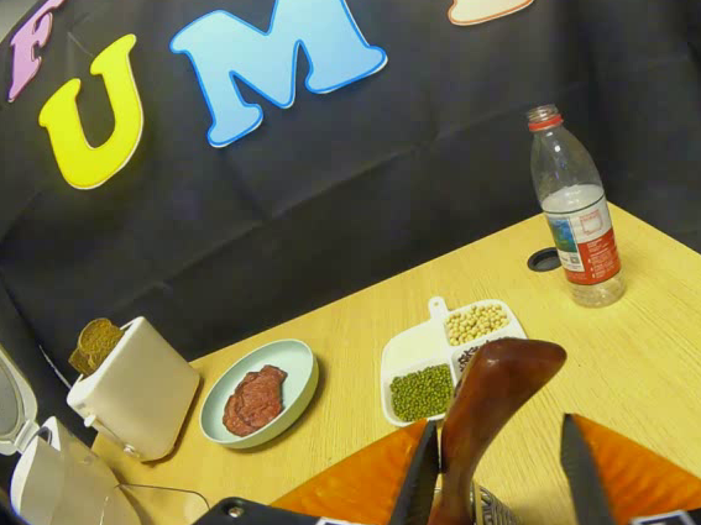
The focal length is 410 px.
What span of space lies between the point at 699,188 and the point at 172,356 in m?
0.921

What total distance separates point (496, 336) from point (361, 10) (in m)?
0.607

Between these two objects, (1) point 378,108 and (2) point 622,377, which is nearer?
(2) point 622,377

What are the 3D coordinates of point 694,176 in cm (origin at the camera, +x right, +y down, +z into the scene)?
(53.4, -16.6, 44.1)

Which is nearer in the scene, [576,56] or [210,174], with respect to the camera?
[576,56]

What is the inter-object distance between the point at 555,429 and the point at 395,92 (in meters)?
0.582

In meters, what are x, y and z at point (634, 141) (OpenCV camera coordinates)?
(0.454, -0.238, 0.503)

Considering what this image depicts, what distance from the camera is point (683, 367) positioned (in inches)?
8.02

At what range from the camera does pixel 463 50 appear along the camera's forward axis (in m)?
0.544

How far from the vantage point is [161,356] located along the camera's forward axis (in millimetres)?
568

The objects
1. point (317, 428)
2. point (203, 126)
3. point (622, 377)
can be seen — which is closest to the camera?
point (622, 377)

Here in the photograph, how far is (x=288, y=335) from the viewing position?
626 millimetres

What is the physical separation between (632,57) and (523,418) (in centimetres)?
63.5

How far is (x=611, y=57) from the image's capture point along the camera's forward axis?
46.7cm

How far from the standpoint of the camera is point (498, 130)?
0.585 m

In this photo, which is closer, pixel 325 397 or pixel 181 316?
pixel 325 397

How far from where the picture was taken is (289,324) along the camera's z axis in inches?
26.15

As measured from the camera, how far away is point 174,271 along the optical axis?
77.6cm

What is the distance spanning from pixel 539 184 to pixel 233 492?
0.477 meters

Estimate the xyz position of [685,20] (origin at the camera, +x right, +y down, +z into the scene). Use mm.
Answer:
(471, -454, 335)

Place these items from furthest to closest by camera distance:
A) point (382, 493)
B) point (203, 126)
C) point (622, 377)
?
point (203, 126)
point (622, 377)
point (382, 493)

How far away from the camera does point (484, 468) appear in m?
0.241

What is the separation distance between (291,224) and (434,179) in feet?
0.873
